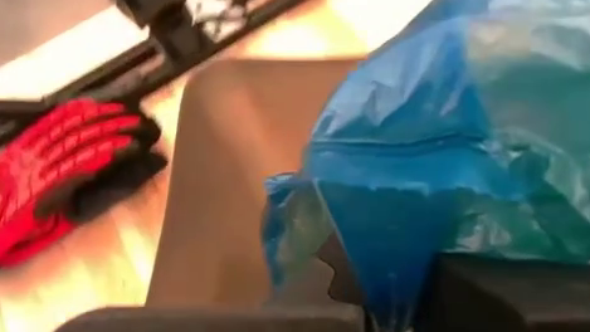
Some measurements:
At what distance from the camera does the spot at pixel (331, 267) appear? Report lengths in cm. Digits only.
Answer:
7.2
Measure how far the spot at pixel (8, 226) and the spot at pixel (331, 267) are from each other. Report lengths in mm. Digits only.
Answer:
434
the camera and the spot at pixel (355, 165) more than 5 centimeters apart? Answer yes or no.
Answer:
Yes.
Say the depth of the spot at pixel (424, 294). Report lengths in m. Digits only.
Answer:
0.064
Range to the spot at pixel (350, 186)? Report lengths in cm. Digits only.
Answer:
6.7
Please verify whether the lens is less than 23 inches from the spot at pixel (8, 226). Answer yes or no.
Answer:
Yes.
